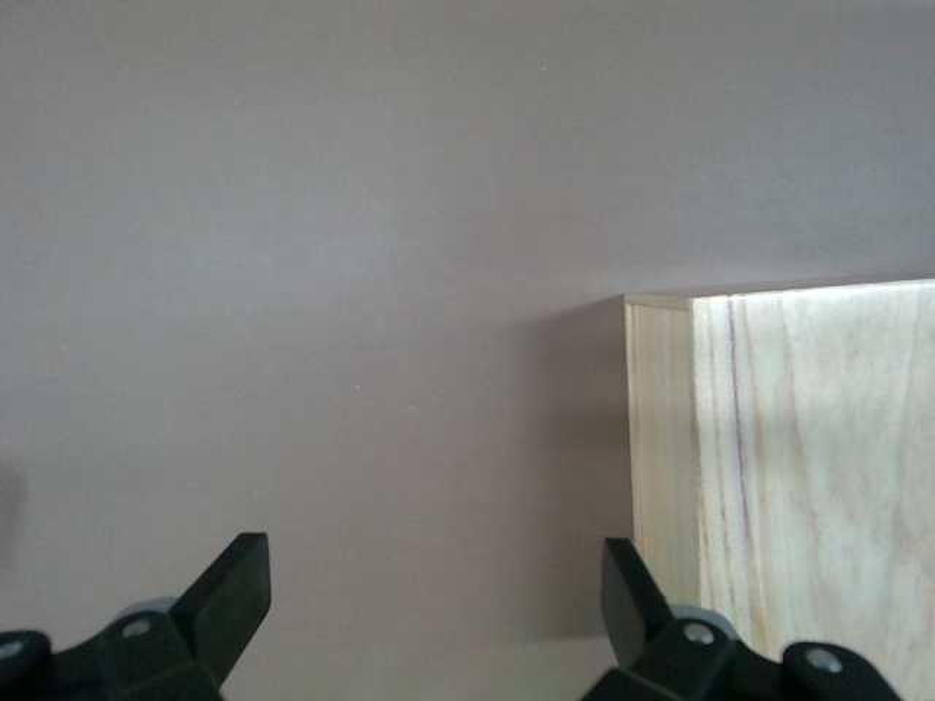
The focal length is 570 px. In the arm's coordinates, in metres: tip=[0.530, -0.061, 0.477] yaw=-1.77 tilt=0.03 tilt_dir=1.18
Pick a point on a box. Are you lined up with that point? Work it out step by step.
Box: at (789, 468)
Spot straight below the gripper: (475, 376)
Error right in the image ~ 0.246 m
Error up in the image ~ -0.049 m
Image right, in the arm's axes = (cos(yaw), sin(yaw)) = (cos(-1.77), sin(-1.77)) = (-0.198, -0.980)
Image up, in the arm's axes = (-sin(yaw), cos(yaw)) = (0.980, -0.198)
Move = error right * image right + error up * image up = 0.246 * (-0.198, -0.980) + (-0.049) * (0.980, -0.198) = (-0.097, -0.231) m
Target = tip + move = (0.530, -0.061) + (-0.097, -0.231) = (0.433, -0.292) m
Length of the move = sqrt((-0.097)**2 + (-0.231)**2) = 0.251 m
Lined up (within 0.02 m)? 0.251 >= 0.02, so no
